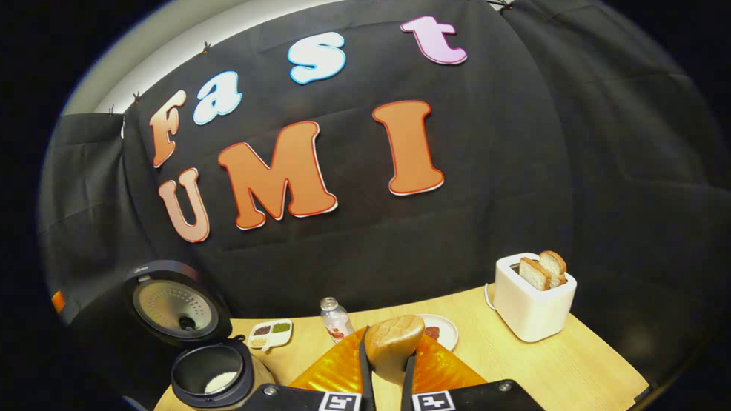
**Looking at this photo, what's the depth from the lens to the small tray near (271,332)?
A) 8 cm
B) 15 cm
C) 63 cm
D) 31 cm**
C

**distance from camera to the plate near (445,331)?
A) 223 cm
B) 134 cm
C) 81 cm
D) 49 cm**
D

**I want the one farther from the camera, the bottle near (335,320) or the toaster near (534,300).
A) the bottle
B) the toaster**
A

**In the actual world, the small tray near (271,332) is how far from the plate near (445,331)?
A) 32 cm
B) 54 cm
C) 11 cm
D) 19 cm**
B

